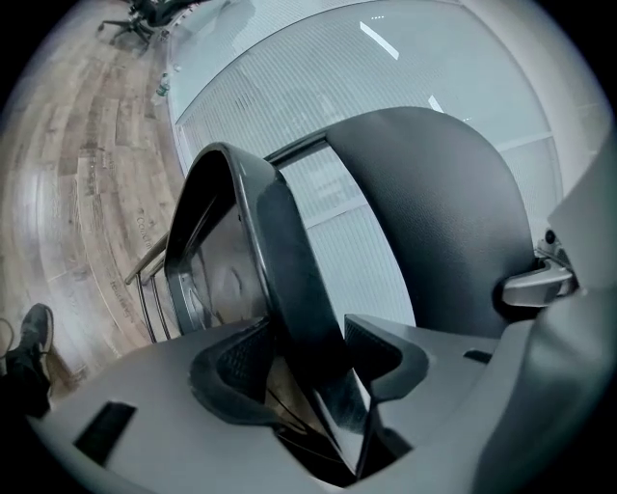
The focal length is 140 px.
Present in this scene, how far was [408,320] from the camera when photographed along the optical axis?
643 mm

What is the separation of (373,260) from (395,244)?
555 millimetres

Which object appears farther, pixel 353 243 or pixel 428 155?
pixel 353 243

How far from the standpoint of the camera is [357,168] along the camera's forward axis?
0.13 meters

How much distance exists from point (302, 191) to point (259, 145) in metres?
0.32

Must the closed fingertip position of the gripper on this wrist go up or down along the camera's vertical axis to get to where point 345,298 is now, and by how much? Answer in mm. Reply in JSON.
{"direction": "down", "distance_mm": 217}

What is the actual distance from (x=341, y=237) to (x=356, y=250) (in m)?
0.09

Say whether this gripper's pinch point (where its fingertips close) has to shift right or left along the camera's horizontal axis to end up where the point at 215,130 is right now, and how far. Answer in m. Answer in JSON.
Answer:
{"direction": "left", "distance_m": 0.551}

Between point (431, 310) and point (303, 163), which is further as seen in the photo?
point (303, 163)

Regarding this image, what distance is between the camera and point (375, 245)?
0.62 metres

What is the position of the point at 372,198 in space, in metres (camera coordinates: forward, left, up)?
(0.131, -0.062, 0.048)

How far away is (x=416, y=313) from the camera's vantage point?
0.420 ft

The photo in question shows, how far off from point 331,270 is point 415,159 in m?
0.64

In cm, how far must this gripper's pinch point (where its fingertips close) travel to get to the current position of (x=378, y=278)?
63.8

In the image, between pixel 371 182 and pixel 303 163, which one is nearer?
pixel 371 182

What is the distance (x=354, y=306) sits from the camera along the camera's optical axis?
72.7 centimetres

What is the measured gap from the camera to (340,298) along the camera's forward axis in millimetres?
740

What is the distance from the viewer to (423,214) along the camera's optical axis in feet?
0.38

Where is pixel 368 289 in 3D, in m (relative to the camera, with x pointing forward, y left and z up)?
(0.683, -0.297, -0.213)

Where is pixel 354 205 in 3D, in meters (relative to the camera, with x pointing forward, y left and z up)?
(0.597, -0.193, 0.183)

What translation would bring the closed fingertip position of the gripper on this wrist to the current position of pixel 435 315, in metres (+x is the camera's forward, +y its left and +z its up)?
(0.006, -0.124, -0.019)

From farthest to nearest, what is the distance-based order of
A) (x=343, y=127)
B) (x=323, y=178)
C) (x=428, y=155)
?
(x=323, y=178) → (x=343, y=127) → (x=428, y=155)

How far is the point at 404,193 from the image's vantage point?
0.12 meters

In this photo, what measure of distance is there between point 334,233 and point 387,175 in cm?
54.0

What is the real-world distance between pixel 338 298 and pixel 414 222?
69.4 centimetres

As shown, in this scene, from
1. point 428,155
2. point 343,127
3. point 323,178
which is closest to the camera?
point 428,155

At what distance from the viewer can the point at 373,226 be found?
597 millimetres
